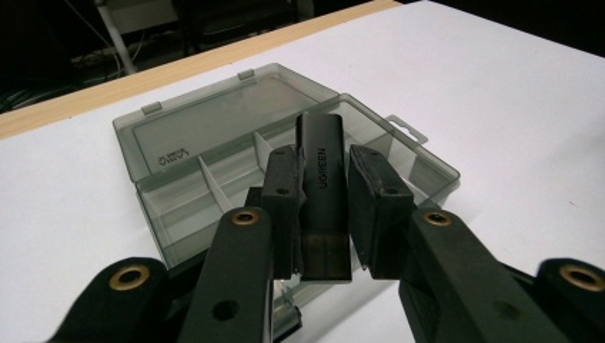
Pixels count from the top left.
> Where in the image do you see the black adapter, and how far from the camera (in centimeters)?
(x=323, y=193), 9.4 cm
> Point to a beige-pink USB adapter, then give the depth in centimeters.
not visible
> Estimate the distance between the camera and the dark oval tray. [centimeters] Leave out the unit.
not in this picture
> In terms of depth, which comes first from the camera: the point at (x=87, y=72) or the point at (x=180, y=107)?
point at (x=180, y=107)
